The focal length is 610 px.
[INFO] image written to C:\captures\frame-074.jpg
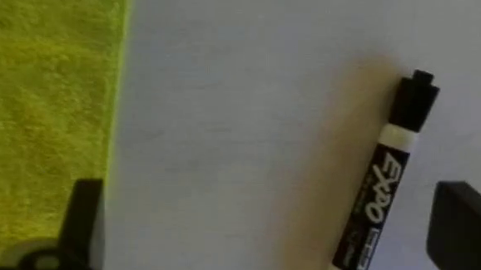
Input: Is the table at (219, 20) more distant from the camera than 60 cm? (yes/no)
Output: No
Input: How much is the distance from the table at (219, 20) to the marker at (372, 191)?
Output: 11.2 cm
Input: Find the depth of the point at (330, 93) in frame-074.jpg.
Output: 30.1 cm
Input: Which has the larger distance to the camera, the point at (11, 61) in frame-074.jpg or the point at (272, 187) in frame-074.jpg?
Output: The point at (272, 187) in frame-074.jpg
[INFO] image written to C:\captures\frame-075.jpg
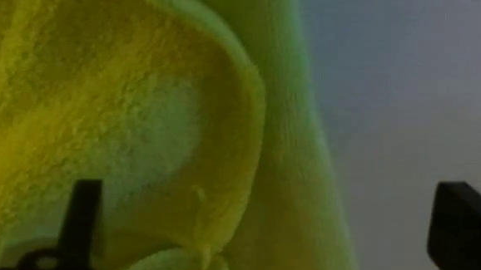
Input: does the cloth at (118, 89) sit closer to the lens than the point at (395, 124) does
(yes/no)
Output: Yes
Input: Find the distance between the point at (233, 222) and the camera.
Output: 23.0 cm
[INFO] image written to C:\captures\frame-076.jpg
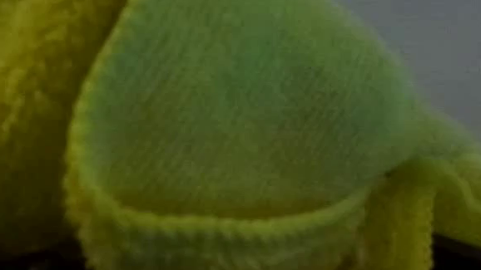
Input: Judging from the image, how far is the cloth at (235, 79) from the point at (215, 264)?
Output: 3.2 cm
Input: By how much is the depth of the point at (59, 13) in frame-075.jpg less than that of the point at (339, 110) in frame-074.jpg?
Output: 11.3 cm
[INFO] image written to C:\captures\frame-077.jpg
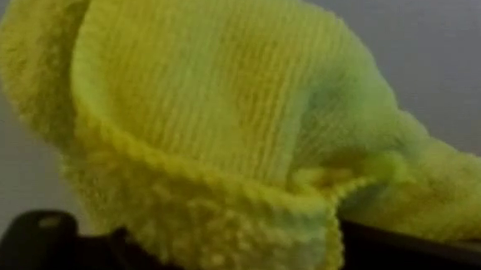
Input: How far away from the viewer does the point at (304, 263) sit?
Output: 10.9 cm
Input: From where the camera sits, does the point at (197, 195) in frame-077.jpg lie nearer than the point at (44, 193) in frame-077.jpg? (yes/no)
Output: Yes
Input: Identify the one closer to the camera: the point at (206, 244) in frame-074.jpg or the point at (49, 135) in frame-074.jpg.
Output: The point at (49, 135) in frame-074.jpg
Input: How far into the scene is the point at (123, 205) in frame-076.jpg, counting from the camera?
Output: 10.0 cm
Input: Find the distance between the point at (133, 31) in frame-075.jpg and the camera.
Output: 19.8 cm
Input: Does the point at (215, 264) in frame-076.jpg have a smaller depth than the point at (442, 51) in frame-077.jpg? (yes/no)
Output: Yes
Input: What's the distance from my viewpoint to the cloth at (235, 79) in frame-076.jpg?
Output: 10.5 cm
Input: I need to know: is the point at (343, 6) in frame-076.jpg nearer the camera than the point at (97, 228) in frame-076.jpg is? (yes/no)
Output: No
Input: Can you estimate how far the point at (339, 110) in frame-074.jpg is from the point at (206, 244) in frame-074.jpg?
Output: 9.2 cm
